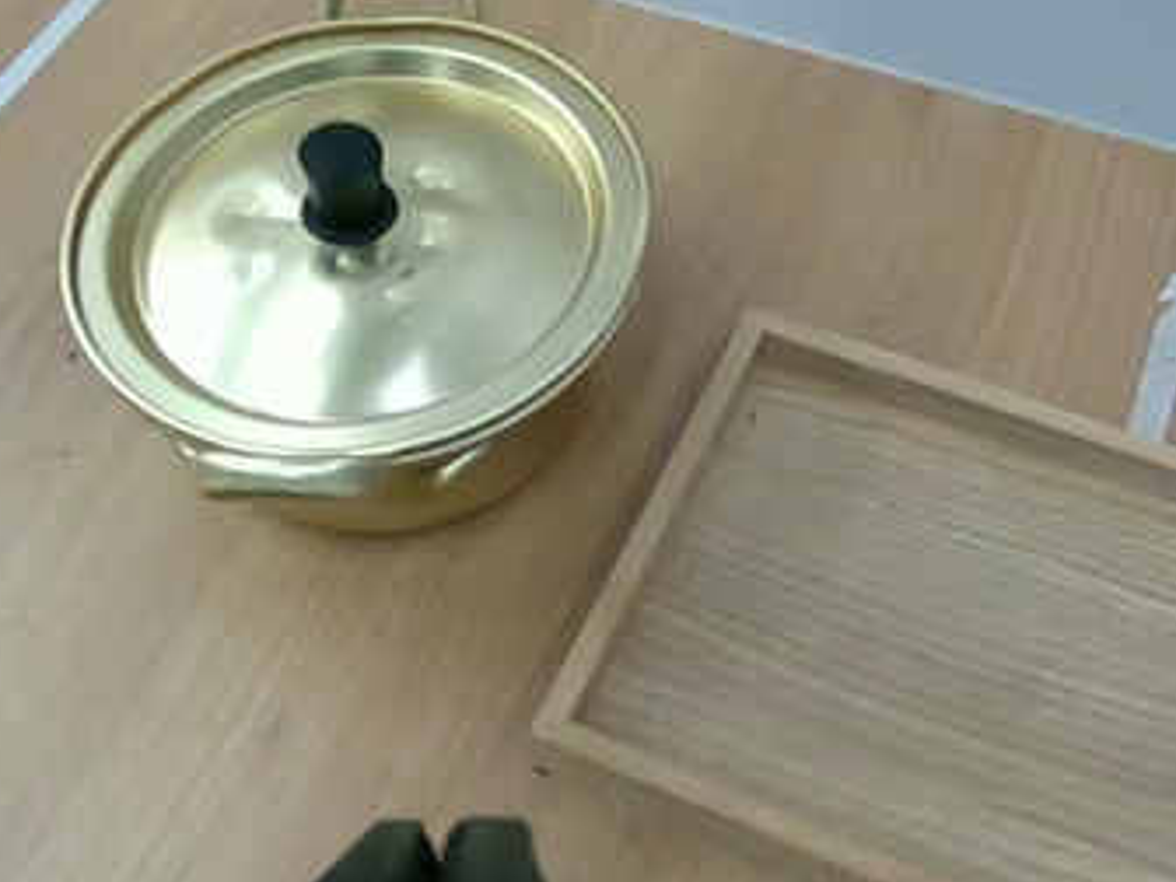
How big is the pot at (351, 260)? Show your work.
Physical span ≈ 16.7 cm
Edge pixels: (207, 67), (547, 458)
Span in pixels = √((547 − 207)² + (458 − 67)²) = 518 px
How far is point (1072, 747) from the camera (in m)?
0.37
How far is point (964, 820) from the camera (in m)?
0.36
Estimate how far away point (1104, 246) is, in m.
0.47
